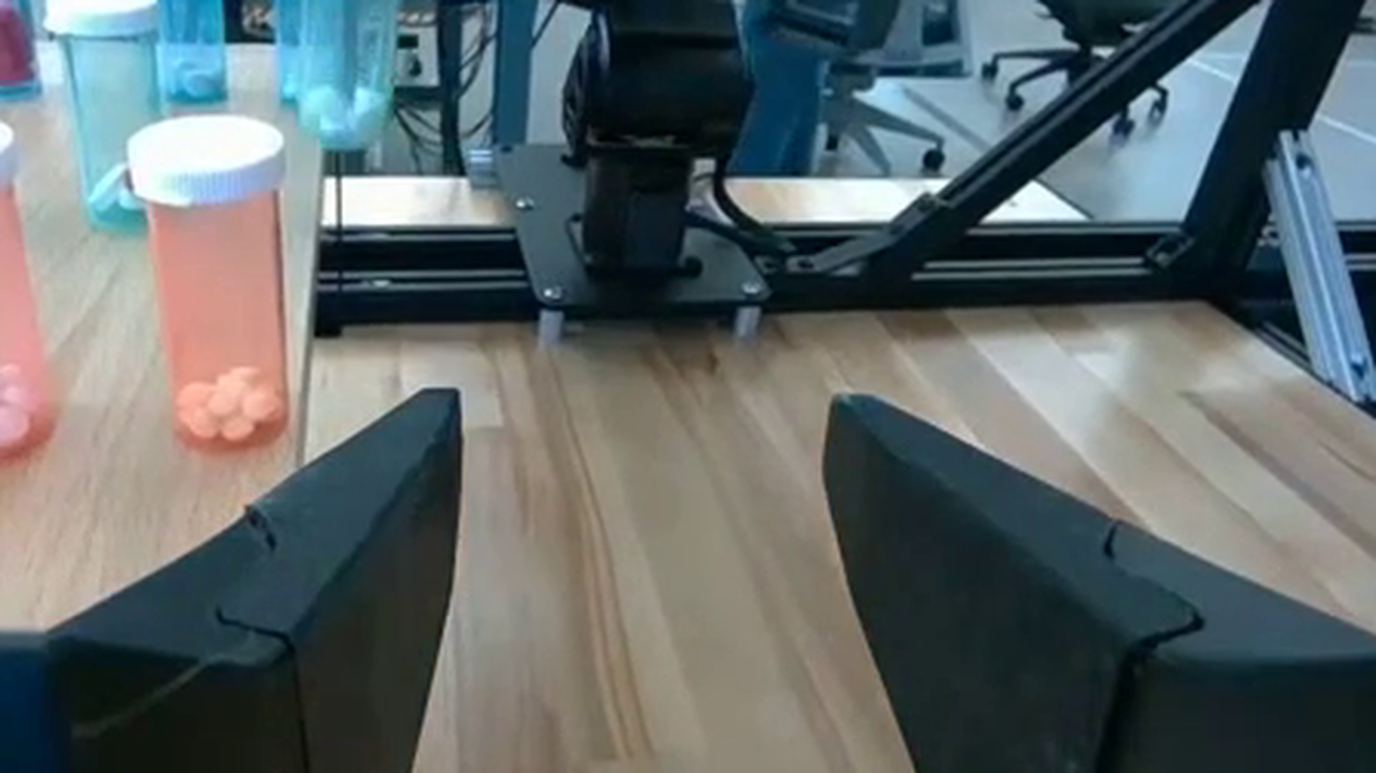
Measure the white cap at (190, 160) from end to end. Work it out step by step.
True size ≈ 2.5 cm
Opposite edges: (130, 160), (284, 160)
Size in the image = 284 - 130 = 154 px
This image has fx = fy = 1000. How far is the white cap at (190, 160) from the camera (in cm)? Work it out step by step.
Distance from the camera = focal length × true size / size in the image = 1000 × 2.5 / 154 = 16.2 cm
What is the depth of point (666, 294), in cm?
52.2
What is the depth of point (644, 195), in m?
0.514
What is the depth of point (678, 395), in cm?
47.9
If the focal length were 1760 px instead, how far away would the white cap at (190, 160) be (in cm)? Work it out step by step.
Distance from the camera = focal length × true size / size in the image = 1760 × 2.5 / 154 = 28.6 cm
